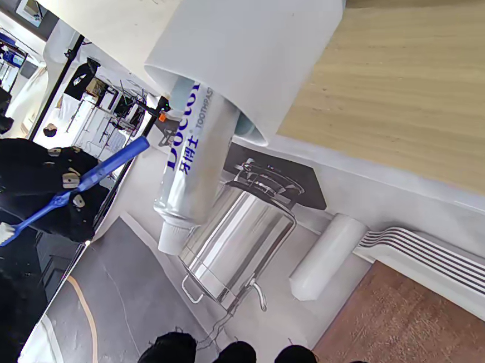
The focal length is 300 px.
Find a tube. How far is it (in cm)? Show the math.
Position in the image: (208, 123)
Edges: (169, 253), (216, 92)
Size in pixels = sqrt((216 - 169)^2 + (253 - 92)^2) = 168 px
Physical size: about 9.8 cm
Depth = focal length * physical size / size in pixels = 300 * 9.8 / 168 = 17.5 cm
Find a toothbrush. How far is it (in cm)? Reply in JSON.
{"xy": [3, 234], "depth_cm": 32.2}
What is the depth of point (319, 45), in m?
0.201
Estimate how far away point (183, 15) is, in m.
0.180
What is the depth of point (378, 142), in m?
0.403
